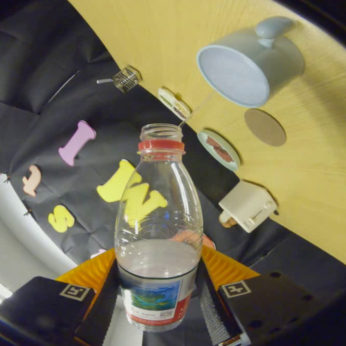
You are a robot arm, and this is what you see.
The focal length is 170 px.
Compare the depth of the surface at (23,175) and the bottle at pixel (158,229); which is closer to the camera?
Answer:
That's the bottle at pixel (158,229).
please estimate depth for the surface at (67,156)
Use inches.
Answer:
It's about 35.1 inches away.
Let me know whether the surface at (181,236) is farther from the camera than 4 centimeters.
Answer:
Yes.
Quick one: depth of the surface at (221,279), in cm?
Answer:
Roughly 8.0 centimeters.
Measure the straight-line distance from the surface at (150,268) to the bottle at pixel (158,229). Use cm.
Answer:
3.0 centimeters
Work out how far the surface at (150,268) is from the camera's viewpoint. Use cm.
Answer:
8.5 centimeters from the camera.
